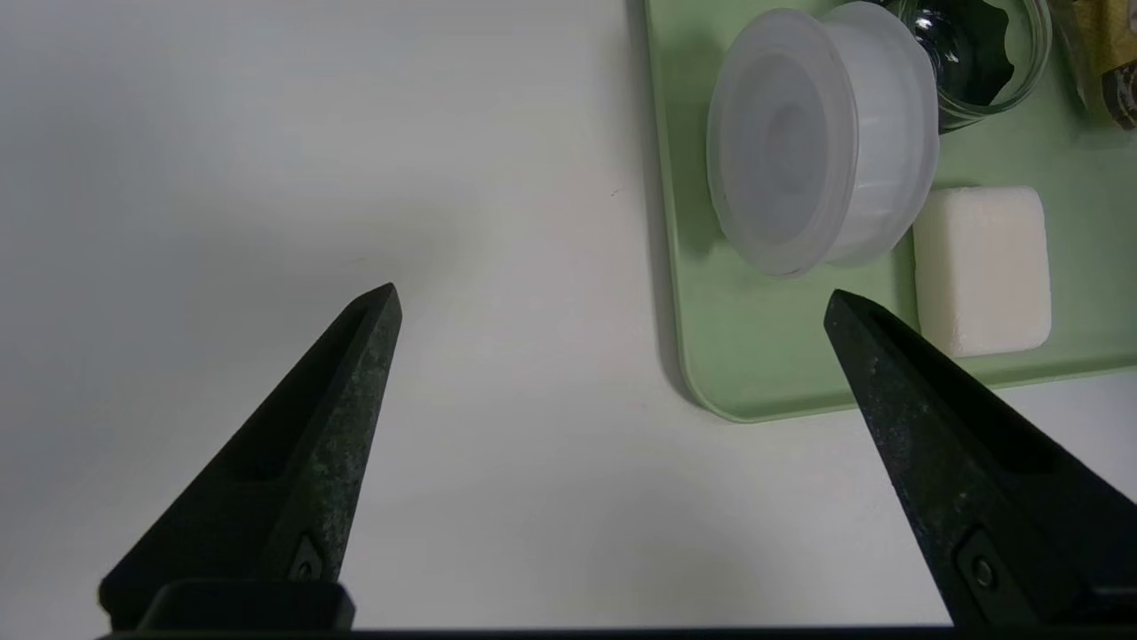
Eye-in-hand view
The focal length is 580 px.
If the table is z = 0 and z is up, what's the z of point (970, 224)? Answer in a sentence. Relative to the table, the height of point (970, 224) is 1.2 in.
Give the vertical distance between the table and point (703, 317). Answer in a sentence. Relative to the table, the height of point (703, 317) is 0.0 in.
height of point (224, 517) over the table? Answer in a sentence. Point (224, 517) is 7.8 in above the table.
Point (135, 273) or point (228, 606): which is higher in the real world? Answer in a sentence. Of point (135, 273) and point (228, 606), point (228, 606) is higher.
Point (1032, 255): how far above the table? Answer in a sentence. Relative to the table, the height of point (1032, 255) is 1.2 in.
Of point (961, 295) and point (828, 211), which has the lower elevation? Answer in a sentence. Of point (961, 295) and point (828, 211), point (961, 295) is lower.
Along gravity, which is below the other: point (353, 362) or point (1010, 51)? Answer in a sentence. Of point (353, 362) and point (1010, 51), point (1010, 51) is lower.
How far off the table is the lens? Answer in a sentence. The lens's height over the table is 10.7 in.
